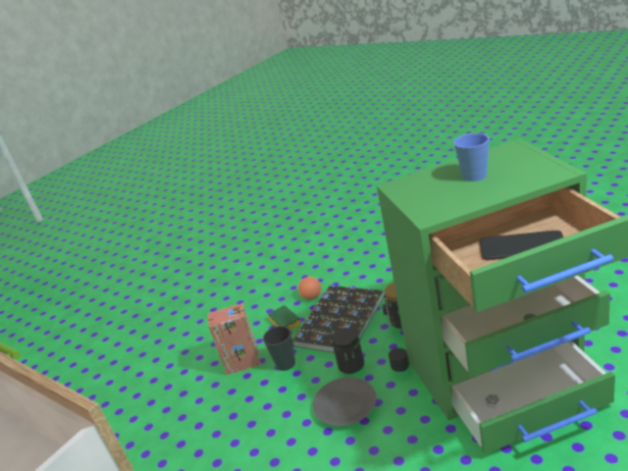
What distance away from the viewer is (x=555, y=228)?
3.667 feet

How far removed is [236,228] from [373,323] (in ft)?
2.717

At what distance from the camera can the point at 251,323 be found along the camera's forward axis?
1719mm

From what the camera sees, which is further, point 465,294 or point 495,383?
point 495,383

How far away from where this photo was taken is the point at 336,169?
2.518m

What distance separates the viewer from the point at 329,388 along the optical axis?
1413mm

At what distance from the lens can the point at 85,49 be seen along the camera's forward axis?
3369mm

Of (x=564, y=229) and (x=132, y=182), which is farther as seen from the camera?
(x=132, y=182)

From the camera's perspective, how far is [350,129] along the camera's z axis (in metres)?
2.887

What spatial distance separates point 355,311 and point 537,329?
24.28 inches

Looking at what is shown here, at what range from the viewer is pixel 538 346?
106.6 cm

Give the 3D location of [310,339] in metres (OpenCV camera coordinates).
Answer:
(-0.009, 0.271, 1.572)

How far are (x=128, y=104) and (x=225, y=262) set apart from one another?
1995mm

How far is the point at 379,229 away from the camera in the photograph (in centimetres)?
202.0

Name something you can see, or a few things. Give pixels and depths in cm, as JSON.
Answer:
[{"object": "phone", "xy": [515, 243], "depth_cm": 108.8}, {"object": "ball", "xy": [309, 287], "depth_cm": 171.5}]

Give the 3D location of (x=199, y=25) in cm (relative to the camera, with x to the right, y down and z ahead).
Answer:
(-75.8, -139.6, 398.5)

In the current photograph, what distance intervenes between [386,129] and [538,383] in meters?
1.712

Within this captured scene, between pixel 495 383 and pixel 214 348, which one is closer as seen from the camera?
pixel 495 383
